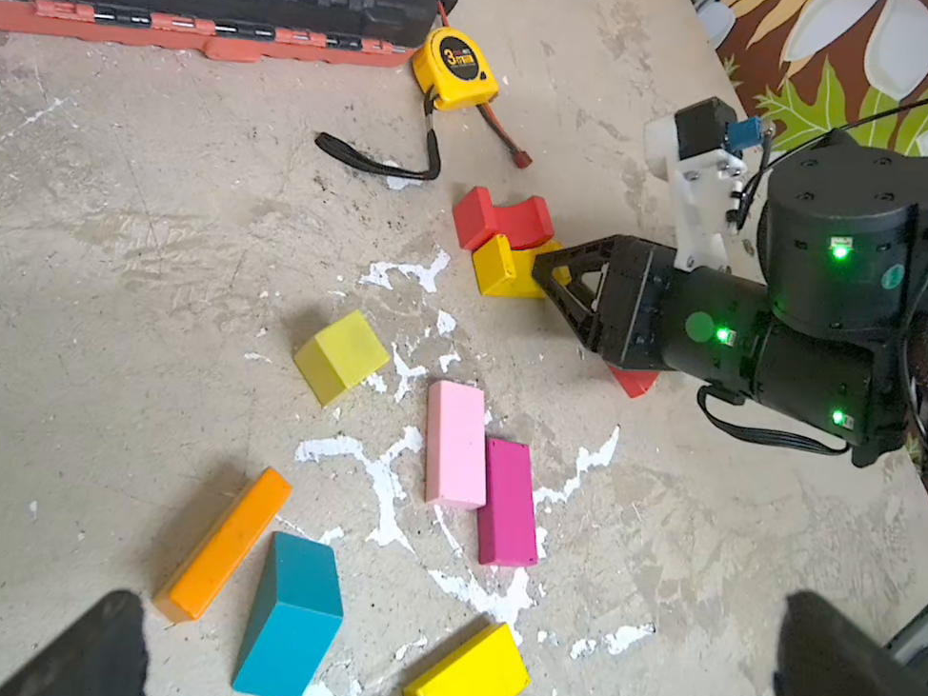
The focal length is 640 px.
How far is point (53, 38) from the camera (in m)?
0.327
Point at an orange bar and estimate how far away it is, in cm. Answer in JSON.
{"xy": [190, 595], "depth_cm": 23.6}
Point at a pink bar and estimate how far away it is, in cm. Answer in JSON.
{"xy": [507, 516], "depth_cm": 34.5}
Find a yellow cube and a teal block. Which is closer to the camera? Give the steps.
Yellow cube: at (475, 683), depth ≈ 29.6 cm
Teal block: at (297, 615), depth ≈ 25.5 cm
Depths: 25.5 < 29.6
Answer: teal block
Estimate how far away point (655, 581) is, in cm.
40.3
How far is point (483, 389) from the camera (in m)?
0.390
